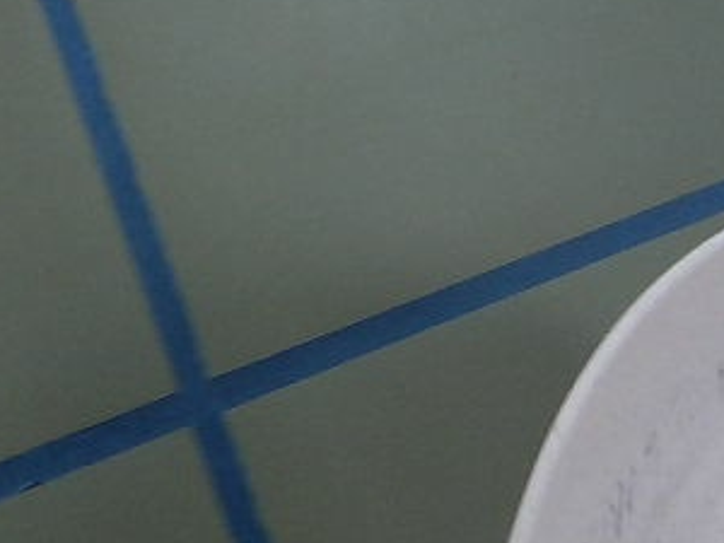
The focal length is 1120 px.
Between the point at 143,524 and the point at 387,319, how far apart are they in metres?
0.093

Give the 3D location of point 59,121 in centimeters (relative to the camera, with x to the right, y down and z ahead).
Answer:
(-9.3, -4.6, 34.8)

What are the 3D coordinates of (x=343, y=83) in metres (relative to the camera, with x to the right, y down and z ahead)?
(-0.006, -0.063, 0.372)

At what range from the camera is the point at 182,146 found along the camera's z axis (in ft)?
1.159

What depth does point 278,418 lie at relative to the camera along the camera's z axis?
1.086ft

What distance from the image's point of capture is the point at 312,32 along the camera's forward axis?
376 millimetres

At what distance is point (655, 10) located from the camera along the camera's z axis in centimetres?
40.8

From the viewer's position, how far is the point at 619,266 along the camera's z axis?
1.212 feet

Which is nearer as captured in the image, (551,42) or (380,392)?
(380,392)

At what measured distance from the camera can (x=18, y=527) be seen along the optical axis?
30.9 centimetres

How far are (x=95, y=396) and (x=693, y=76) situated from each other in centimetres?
23.7

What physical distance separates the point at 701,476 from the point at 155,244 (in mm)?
187

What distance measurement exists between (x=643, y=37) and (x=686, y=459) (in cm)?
23.1

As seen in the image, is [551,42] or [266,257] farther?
[551,42]

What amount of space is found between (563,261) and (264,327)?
10.1 cm

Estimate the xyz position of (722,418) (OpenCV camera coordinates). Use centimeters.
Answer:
(6.9, 2.8, 21.4)

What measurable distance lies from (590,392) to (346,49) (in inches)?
8.48

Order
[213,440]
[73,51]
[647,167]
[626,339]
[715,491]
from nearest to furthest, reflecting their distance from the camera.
[626,339] → [715,491] → [213,440] → [73,51] → [647,167]

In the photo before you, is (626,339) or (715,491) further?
(715,491)

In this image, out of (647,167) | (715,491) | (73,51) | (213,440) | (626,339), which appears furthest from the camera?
(647,167)

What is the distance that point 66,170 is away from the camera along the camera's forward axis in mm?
343

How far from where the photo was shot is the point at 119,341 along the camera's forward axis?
0.329 meters

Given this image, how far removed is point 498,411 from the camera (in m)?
0.345
